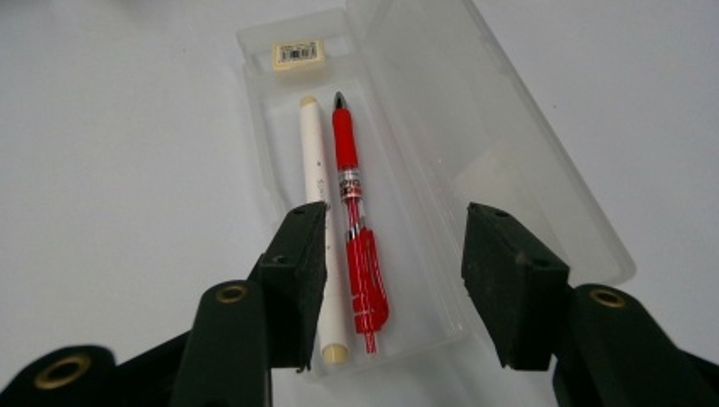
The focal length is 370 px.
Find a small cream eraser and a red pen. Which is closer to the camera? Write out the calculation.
Small cream eraser: at (297, 51), depth ≈ 23.0 cm
Red pen: at (351, 204), depth ≈ 19.2 cm
Comparison: 19.2 < 23.0
Closer to the camera: red pen
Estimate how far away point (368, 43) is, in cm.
25.1
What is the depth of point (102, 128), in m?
0.228
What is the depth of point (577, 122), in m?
0.218
